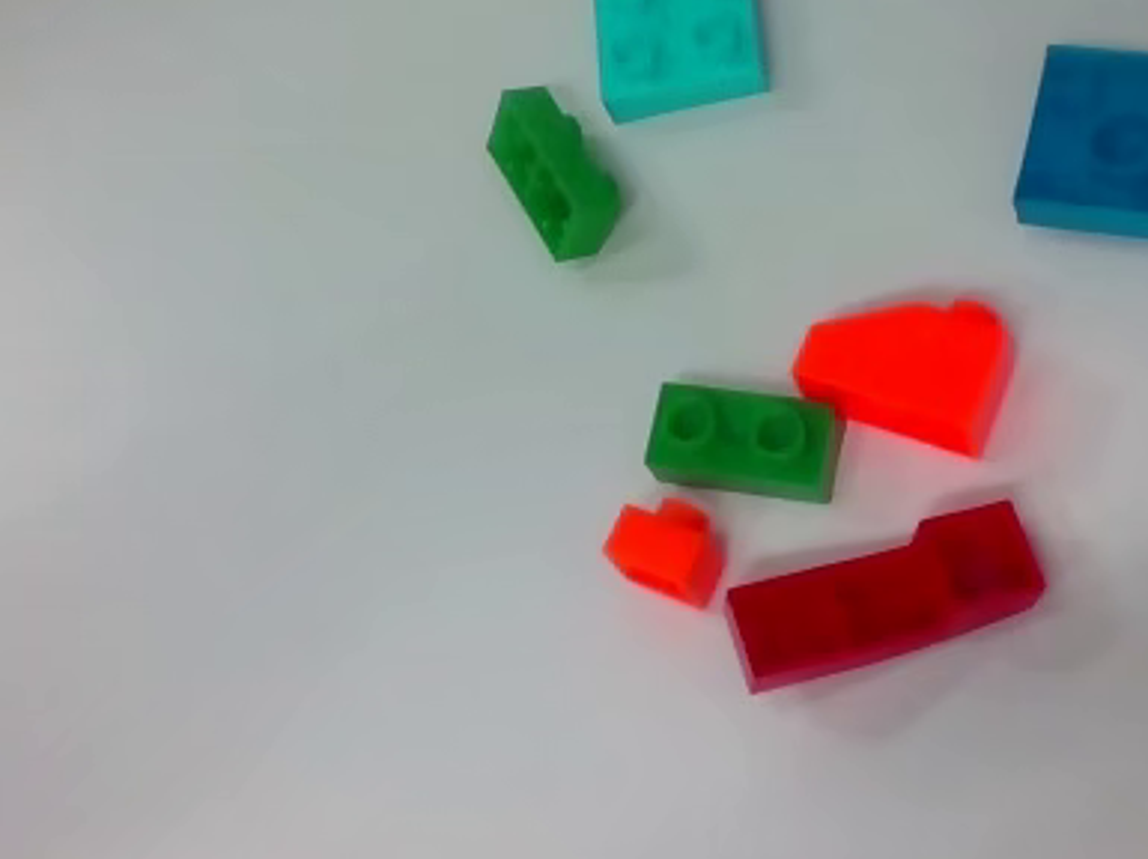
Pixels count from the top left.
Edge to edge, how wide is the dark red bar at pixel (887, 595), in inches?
I'd put it at 0.7 in.
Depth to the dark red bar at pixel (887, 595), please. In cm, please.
Maybe 28.8 cm.
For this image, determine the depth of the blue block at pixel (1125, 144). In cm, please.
It's roughly 31.0 cm from the lens.
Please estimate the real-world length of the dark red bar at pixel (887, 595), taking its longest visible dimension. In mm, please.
Around 50 mm long.
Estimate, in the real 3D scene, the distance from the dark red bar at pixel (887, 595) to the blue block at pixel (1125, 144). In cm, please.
About 8.8 cm, straight-line.
